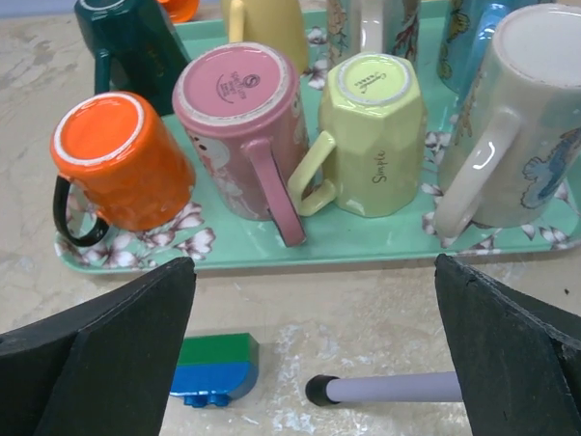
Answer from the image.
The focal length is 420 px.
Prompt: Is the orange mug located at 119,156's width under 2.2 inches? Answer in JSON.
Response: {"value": false}

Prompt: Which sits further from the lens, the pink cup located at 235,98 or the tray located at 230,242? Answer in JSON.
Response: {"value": "tray"}

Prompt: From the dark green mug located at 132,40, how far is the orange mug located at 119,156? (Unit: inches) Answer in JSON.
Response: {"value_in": 5.0}

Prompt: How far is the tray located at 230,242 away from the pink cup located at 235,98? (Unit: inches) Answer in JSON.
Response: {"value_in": 5.0}

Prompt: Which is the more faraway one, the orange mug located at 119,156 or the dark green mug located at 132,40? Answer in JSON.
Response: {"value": "dark green mug"}

